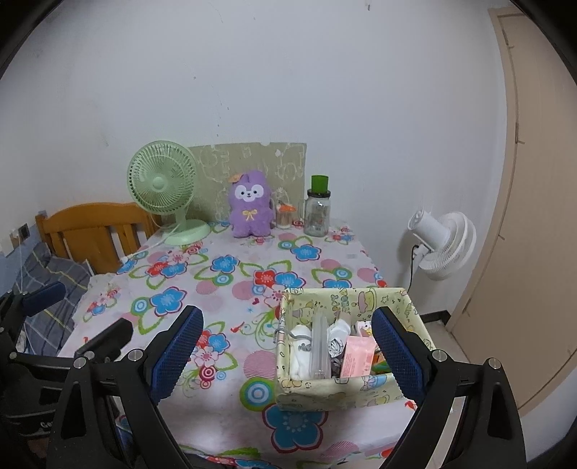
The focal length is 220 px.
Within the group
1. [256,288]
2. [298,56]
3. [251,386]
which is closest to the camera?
[251,386]

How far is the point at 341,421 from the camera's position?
22.3cm

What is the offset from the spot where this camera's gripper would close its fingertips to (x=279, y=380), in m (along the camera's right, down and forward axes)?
(-0.008, 0.097, 0.066)

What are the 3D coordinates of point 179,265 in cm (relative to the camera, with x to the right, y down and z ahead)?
(-29.0, 4.9, 55.0)

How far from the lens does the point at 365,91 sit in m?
0.608

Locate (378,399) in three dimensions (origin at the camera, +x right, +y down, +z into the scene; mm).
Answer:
(116, 192, 216)

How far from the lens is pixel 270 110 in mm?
642

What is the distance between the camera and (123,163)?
2.167ft

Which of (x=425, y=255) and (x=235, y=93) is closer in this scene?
(x=235, y=93)

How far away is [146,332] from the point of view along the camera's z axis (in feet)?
1.125

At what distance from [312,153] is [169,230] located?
56.0cm

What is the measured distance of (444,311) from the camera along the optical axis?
1.191m

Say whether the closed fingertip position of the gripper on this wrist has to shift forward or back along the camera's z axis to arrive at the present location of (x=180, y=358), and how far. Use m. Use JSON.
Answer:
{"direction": "back", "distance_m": 0.047}

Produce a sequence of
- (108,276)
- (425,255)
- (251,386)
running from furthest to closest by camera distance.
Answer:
(425,255), (108,276), (251,386)

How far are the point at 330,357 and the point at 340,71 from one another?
0.818m

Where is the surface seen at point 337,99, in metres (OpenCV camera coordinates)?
(0.175, -0.507, 0.626)

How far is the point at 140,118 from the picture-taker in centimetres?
59.1

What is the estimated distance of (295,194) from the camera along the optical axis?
2.596 ft

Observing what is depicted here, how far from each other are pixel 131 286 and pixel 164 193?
0.263m

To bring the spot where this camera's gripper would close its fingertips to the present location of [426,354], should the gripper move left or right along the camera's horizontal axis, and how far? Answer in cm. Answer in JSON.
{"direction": "right", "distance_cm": 5.5}

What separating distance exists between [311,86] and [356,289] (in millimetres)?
668

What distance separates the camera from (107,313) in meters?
0.362

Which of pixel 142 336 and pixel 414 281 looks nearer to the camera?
pixel 142 336

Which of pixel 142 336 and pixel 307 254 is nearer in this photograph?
pixel 142 336

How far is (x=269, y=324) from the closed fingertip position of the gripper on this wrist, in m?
0.281

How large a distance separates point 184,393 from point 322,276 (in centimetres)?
38.6

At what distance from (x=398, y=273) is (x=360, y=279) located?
0.602m
